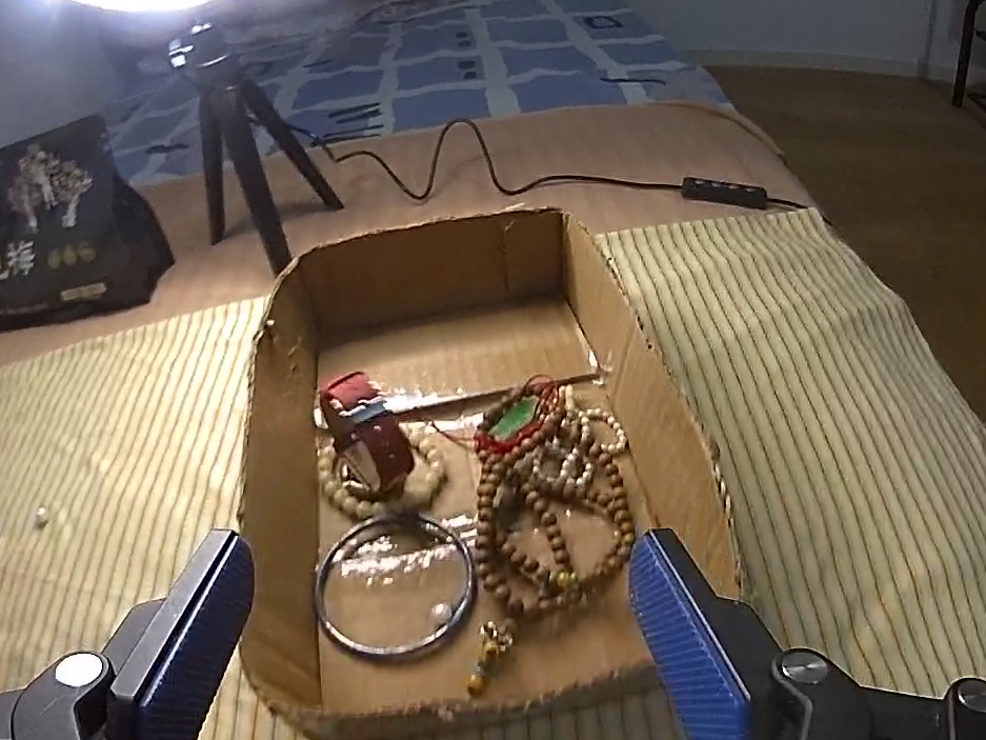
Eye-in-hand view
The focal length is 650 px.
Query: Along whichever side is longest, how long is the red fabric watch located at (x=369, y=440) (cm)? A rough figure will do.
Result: about 6 centimeters
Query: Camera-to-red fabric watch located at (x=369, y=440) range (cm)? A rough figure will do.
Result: about 27 centimeters
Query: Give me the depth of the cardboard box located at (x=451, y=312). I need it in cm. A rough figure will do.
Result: about 39 centimeters
